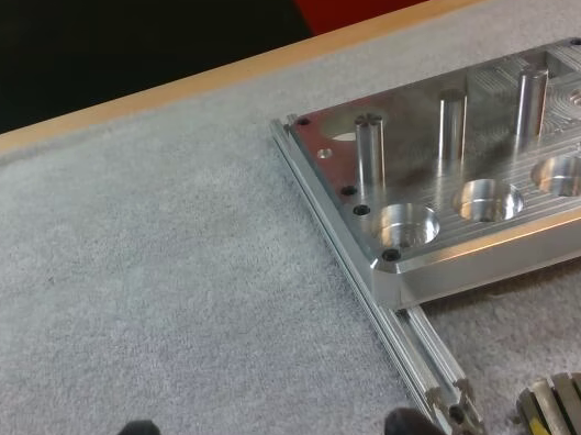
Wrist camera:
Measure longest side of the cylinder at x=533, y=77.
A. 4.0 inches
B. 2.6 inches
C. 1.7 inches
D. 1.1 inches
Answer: C
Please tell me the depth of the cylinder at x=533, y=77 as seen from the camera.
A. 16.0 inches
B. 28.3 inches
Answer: A
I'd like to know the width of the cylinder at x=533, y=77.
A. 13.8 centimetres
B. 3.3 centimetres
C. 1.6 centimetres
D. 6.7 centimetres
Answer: C
